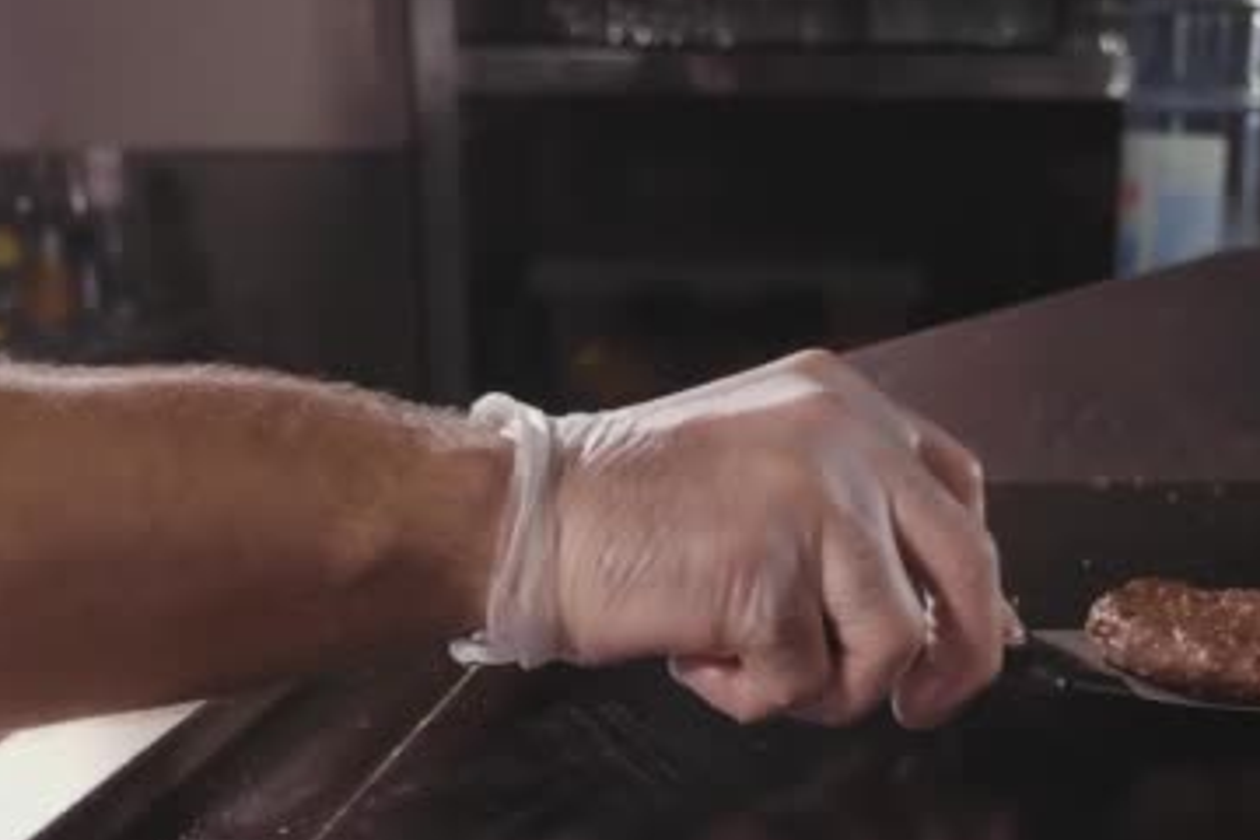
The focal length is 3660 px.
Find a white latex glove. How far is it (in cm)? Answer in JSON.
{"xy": [757, 544], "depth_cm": 112.9}
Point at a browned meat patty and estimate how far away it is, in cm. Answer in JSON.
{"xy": [1240, 642], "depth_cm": 124.3}
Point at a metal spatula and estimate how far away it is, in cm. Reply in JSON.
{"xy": [1107, 680], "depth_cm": 126.3}
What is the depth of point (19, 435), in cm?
107.6
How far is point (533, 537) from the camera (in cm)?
113.6
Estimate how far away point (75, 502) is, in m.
1.082
